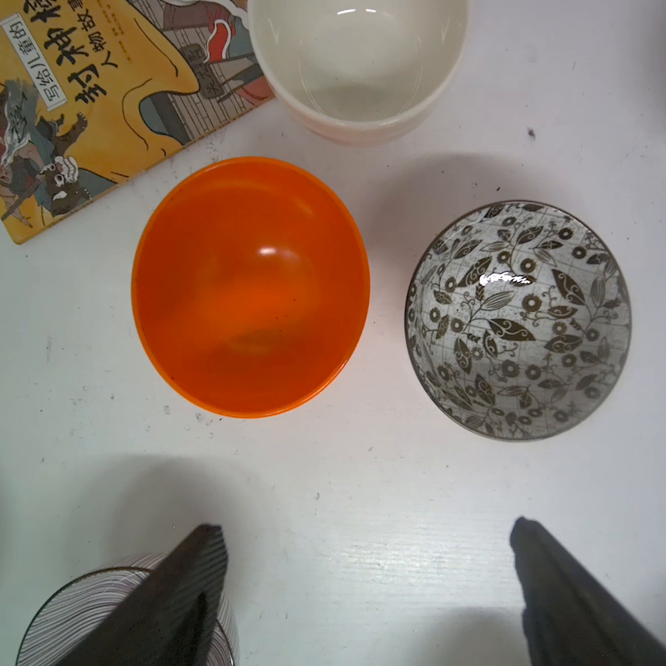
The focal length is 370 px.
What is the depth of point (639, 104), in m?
0.252
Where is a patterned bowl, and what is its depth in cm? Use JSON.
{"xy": [519, 313], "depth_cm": 23.4}
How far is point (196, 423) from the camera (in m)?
0.249
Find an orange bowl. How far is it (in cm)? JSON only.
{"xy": [249, 267], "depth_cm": 22.1}
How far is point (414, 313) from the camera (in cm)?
19.7
